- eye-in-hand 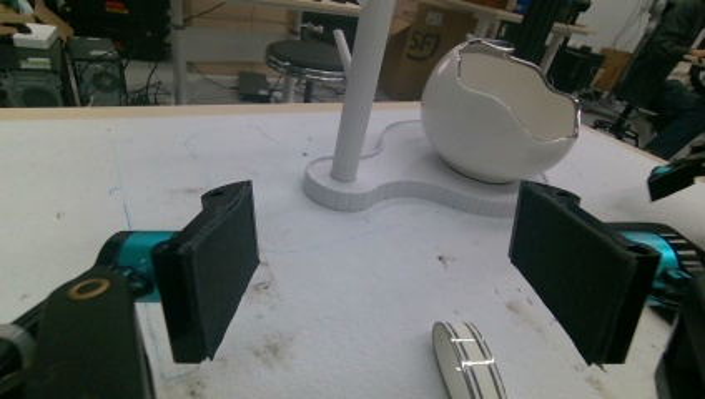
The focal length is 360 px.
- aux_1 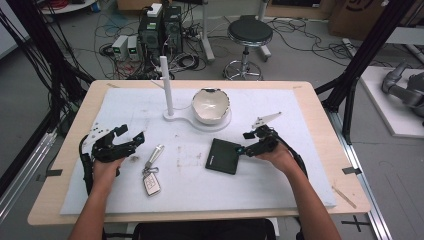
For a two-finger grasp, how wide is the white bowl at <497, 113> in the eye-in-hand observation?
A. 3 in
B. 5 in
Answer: B.
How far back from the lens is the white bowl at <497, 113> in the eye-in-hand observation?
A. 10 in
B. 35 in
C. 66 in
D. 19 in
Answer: A.
